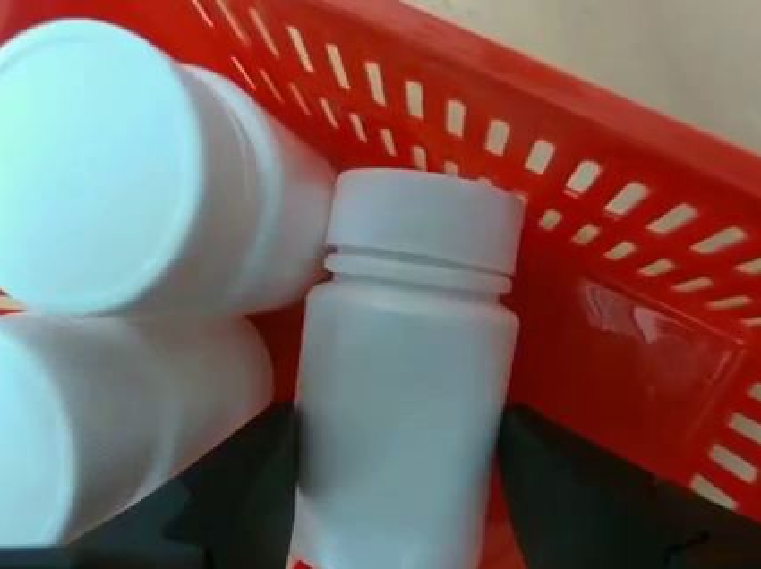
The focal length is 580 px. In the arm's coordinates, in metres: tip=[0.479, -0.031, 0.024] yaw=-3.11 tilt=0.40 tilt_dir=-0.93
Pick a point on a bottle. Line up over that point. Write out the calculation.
Bottle: pixel (410, 330)
Where the gripper would land: (400, 428)
Gap right in the picture ≈ 0.004 m
Gap up in the picture ≈ 0.020 m
Picture right, in the arm's axes = (cos(yaw), sin(yaw)) = (cos(-3.11), sin(-3.11)) = (-1.000, -0.032)
Picture up, in the arm's axes = (-sin(yaw), cos(yaw)) = (0.032, -1.000)
Move = gap right × picture right + gap up × picture up = 0.004 × (-1.000, -0.032) + 0.020 × (0.032, -1.000) = (-0.003, -0.020) m
New position = tip + move = (0.479, -0.031) + (-0.003, -0.020) = (0.476, -0.051) m
Distance to move = √((-0.003)² + (-0.020)²) = 0.02022 m
Lined up already (within 0.02 m)? 0.02022 ≥ 0.02, so no
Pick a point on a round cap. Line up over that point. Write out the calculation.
Round cap: pixel (439, 217)
Where the gripper would land: (400, 428)
Gap right in the picture ≈ 0.008 m
Gap up in the picture ≈ 0.038 m
Picture right, in the arm's axes = (cos(yaw), sin(yaw)) = (cos(-3.11), sin(-3.11)) = (-1.000, -0.032)
Picture up, in the arm's axes = (-sin(yaw), cos(yaw)) = (0.032, -1.000)
Move = gap right × picture right + gap up × picture up = 0.008 × (-1.000, -0.032) + 0.038 × (0.032, -1.000) = (-0.007, -0.038) m
New position = tip + move = (0.479, -0.031) + (-0.007, -0.038) = (0.472, -0.069) m
Distance to move = √((-0.007)² + (-0.038)²) = 0.039 m
Lined up already (within 0.02 m)? 0.039 ≥ 0.02, so no
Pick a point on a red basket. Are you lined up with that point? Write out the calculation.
Red basket: pixel (647, 364)
Where the gripper would land: (400, 428)
Gap right in the picture ≈ 0.054 m
Gap up in the picture ≈ 0.009 m
Picture right, in the arm's axes = (cos(yaw), sin(yaw)) = (cos(-3.11), sin(-3.11)) = (-1.000, -0.032)
Picture up, in the arm's axes = (-sin(yaw), cos(yaw)) = (0.032, -1.000)
Move = gap right × picture right + gap up × picture up = 0.054 × (-1.000, -0.032) + 0.009 × (0.032, -1.000) = (-0.054, -0.011) m
New position = tip + move = (0.479, -0.031) + (-0.054, -0.011) = (0.425, -0.042) m
Distance to move = √((-0.054)² + (-0.011)²) = 0.055 m
Lined up (within 0.02 m)? 0.055 ≥ 0.02, so no
